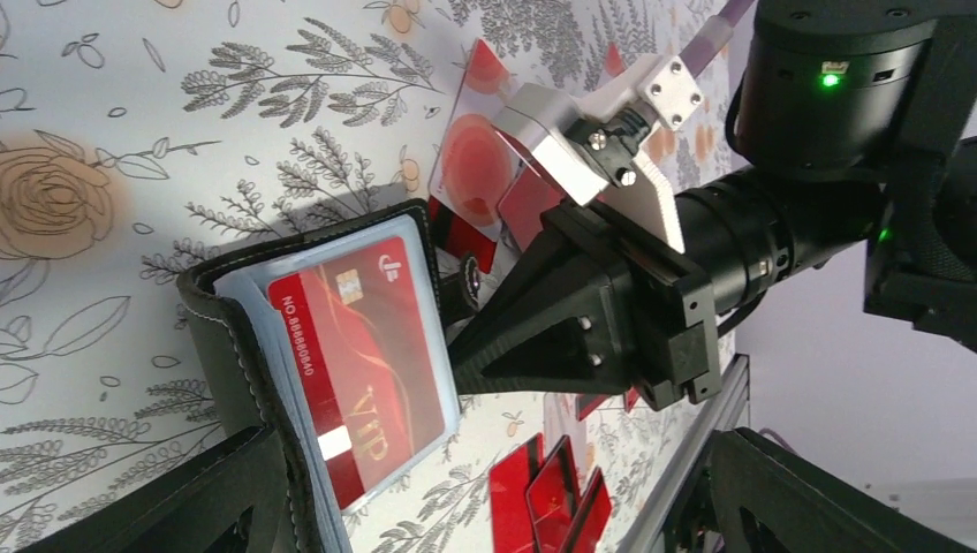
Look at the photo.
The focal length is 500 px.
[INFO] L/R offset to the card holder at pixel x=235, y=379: Left 6.6 cm.
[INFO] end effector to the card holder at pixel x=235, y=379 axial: 2.8 cm.
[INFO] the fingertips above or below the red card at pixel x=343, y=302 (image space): Below.
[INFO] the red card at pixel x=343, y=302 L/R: Left.
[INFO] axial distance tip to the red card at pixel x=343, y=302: 7.2 cm.
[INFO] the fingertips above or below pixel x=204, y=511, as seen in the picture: Above.
